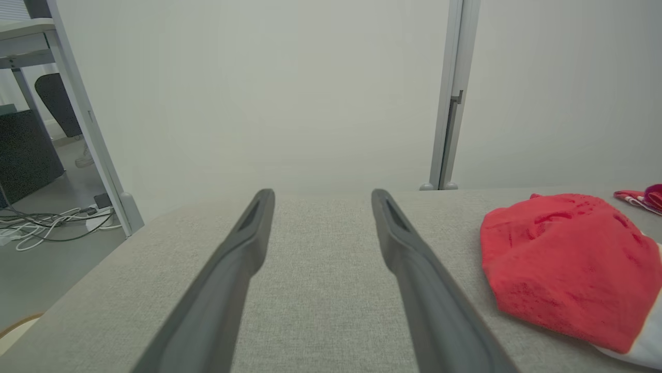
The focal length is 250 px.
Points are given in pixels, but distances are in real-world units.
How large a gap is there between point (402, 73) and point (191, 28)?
0.529 metres

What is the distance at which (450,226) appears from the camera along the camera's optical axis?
13.54 inches

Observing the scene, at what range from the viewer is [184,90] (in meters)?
0.660

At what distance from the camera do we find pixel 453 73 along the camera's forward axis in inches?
24.69

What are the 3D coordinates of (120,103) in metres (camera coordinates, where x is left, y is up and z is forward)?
(0.588, 0.208, 0.680)

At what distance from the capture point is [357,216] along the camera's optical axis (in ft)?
1.269

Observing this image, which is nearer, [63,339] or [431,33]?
[63,339]

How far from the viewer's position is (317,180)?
758 mm

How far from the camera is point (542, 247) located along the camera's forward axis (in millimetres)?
219

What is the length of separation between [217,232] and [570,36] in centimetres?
87.7

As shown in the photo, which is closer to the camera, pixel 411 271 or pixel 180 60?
pixel 411 271

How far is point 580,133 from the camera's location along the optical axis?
673 millimetres

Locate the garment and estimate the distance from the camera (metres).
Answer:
(563, 269), 0.203 metres

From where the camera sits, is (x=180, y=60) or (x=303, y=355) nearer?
(x=303, y=355)

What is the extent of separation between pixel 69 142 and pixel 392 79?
2845mm

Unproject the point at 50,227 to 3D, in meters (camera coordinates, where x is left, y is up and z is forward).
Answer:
(1.219, -0.212, 1.024)

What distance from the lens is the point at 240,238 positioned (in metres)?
0.078

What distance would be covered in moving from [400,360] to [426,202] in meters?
0.265
